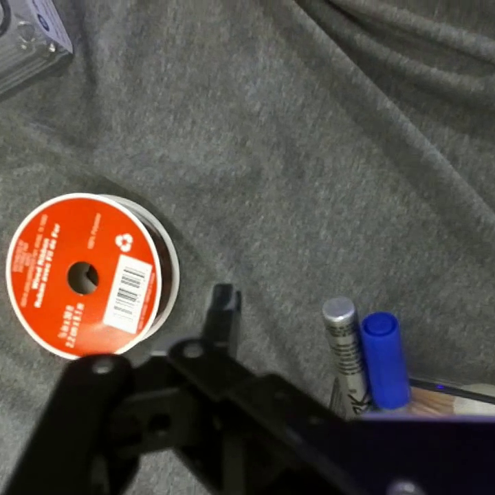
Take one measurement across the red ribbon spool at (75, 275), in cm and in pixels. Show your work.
Actual size ≈ 10.6 cm
Edge pixels: (7, 284), (179, 263)
Size in the image = √((179 − 7)² + (284 − 263)²) = 173 px
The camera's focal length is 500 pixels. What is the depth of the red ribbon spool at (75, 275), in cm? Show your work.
Distance from the camera = focal length × actual size / size in the image = 500 × 10.6 / 173 = 30.6 cm
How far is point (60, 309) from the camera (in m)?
0.312
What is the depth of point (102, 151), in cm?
32.2
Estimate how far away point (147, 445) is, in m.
0.112
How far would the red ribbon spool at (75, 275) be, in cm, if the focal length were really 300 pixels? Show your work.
Distance from the camera = focal length × actual size / size in the image = 300 × 10.6 / 173 = 18.4 cm
